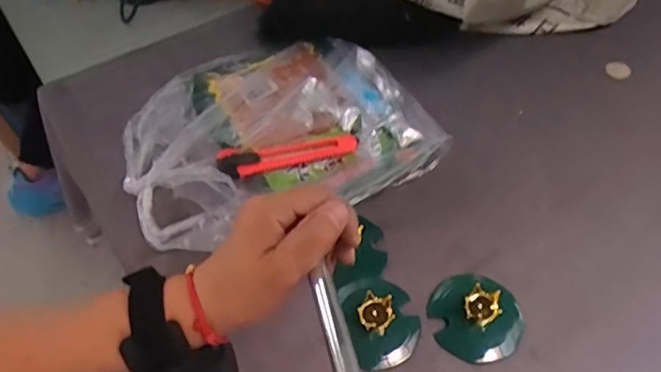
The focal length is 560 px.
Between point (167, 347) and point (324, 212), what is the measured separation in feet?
0.409

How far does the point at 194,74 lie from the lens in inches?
23.24

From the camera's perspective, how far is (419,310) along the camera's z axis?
0.475 m

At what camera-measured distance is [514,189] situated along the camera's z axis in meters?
0.521

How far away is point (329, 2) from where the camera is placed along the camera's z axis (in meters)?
0.653

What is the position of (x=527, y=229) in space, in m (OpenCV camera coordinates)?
(0.176, 0.039, 0.505)

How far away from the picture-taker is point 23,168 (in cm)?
129.2

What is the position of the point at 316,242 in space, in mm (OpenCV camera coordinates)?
(-8, 32, 317)

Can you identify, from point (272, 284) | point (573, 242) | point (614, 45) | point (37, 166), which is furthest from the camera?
point (37, 166)

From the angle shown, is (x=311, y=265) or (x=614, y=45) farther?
(x=614, y=45)

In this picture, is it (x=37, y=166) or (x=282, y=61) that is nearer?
(x=282, y=61)

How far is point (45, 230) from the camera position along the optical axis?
138.1 cm

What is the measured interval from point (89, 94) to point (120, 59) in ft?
0.364

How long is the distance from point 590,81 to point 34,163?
1145mm

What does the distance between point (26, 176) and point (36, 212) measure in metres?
0.085

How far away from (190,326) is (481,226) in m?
0.283

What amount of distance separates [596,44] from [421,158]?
1.065 ft

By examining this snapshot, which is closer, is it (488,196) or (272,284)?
(272,284)

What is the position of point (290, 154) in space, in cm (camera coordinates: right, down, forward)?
(-3.9, -3.0, 54.7)

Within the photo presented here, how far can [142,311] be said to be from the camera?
0.327 metres

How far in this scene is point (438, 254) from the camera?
0.493m

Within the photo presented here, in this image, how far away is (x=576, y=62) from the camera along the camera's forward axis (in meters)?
0.685

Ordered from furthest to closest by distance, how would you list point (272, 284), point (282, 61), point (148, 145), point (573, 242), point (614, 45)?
point (614, 45)
point (282, 61)
point (148, 145)
point (573, 242)
point (272, 284)
